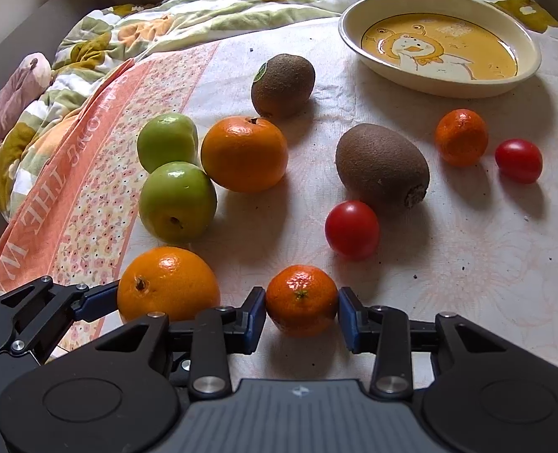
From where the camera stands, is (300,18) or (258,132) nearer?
(258,132)

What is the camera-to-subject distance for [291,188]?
211 mm

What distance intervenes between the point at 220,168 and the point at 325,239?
7.9cm

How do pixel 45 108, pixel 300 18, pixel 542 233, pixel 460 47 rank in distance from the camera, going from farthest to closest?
pixel 45 108 → pixel 300 18 → pixel 460 47 → pixel 542 233

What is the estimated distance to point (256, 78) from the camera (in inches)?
9.05

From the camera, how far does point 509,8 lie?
1.649ft

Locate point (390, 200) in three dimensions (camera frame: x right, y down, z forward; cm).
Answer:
(6.0, -1.4, 16.1)

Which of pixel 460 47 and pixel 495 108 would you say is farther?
pixel 460 47

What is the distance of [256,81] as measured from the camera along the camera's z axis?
0.751 ft

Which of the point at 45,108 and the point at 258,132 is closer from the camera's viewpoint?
the point at 258,132

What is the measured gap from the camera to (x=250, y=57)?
12.26 inches

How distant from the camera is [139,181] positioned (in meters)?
0.262

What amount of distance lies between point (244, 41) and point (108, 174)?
225 millimetres

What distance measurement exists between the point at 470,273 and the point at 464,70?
0.187m

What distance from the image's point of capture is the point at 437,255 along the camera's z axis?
16.1cm

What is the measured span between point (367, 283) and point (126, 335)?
0.129 metres

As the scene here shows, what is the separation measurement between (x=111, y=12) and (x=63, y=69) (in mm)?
454

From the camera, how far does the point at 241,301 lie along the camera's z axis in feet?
0.600

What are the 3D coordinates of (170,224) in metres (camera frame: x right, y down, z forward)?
(-0.068, -0.001, 0.186)

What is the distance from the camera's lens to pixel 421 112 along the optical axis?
0.212 metres

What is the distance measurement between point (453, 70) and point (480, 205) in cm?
13.7

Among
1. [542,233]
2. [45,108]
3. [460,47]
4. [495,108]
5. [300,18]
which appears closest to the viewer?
[542,233]

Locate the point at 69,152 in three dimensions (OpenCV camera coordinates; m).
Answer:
(-0.253, -0.086, 0.304)
